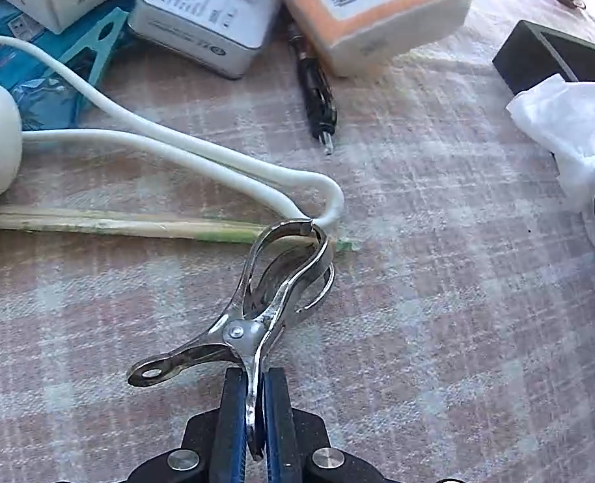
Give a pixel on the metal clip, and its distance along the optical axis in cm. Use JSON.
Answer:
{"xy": [256, 299], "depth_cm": 14.8}

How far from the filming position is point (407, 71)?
262mm

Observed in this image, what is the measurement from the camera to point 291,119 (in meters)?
0.223

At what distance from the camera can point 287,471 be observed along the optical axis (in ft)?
0.247

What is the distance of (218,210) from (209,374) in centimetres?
7.7

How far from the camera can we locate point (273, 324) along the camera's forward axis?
14.1 cm

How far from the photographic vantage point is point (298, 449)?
0.083 m

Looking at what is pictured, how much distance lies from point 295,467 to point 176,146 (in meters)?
0.150

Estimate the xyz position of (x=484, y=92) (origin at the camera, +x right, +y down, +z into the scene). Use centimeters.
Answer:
(14.7, -11.8, 27.6)

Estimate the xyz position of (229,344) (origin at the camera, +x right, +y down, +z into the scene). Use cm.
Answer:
(-2.3, 3.5, 13.4)

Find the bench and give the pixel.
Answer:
(426, 237)

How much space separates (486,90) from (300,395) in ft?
0.869

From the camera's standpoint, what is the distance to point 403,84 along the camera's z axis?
25.5cm

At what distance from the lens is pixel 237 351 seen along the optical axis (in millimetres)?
133

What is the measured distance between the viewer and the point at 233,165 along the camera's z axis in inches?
7.22
